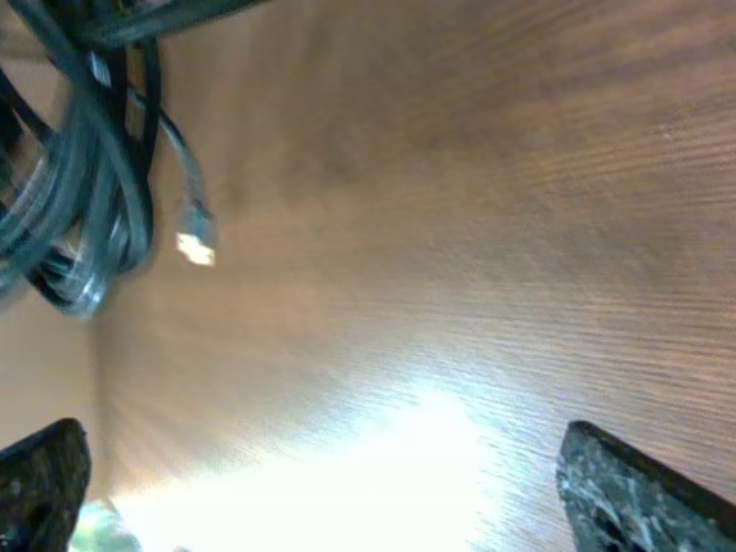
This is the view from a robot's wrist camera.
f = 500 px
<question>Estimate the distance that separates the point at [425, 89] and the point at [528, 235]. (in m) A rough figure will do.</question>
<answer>about 0.08 m</answer>
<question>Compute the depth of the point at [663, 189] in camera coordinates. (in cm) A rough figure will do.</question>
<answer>about 14 cm</answer>
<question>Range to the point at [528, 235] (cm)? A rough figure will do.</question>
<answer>about 18 cm</answer>
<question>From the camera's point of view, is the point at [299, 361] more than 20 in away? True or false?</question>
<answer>false</answer>
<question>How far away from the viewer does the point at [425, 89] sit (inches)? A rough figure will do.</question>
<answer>about 8 in</answer>
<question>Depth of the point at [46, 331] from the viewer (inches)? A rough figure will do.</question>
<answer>about 28 in</answer>
